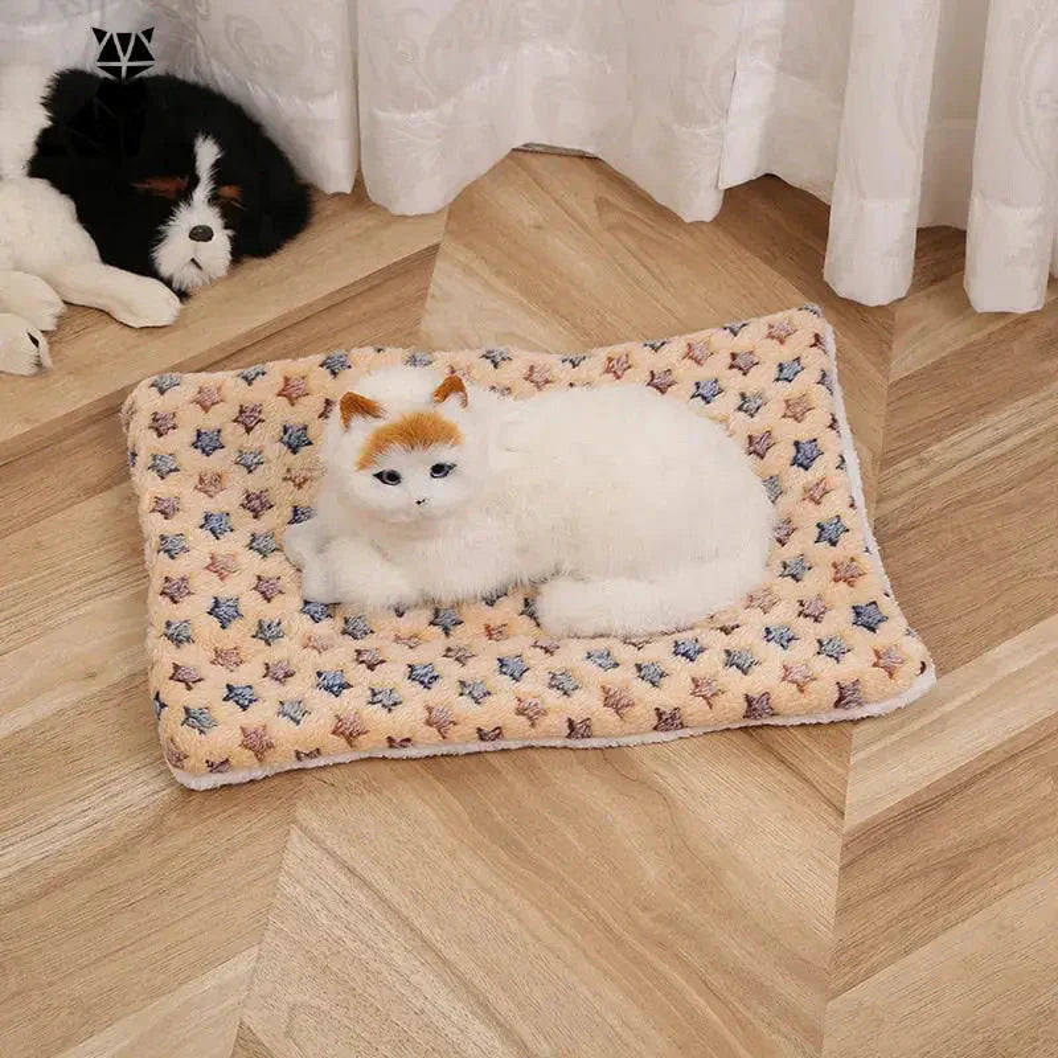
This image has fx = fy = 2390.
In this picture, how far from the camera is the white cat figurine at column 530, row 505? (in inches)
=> Roughly 58.6 inches from the viewpoint.
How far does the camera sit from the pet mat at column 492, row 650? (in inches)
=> Estimated at 59.7 inches.
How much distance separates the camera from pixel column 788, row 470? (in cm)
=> Its depth is about 160.8 centimeters.
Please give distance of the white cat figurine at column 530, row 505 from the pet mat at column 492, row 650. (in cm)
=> roughly 9.8 centimeters
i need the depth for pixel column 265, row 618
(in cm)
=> The camera is 152.7 centimeters from pixel column 265, row 618.
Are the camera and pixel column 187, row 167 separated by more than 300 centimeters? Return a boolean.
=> false
